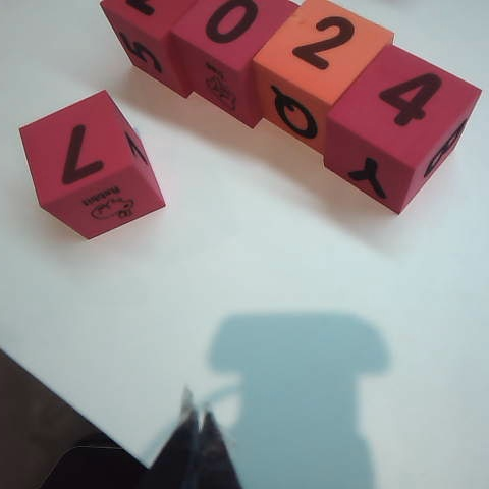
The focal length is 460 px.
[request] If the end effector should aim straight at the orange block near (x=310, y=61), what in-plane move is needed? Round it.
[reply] 4 cm to the right and 4 cm up should do it.
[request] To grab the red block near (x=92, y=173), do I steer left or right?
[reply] Going by the photo, left.
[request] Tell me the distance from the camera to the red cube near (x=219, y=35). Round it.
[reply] 25 cm.
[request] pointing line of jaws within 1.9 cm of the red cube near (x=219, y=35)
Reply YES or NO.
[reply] NO
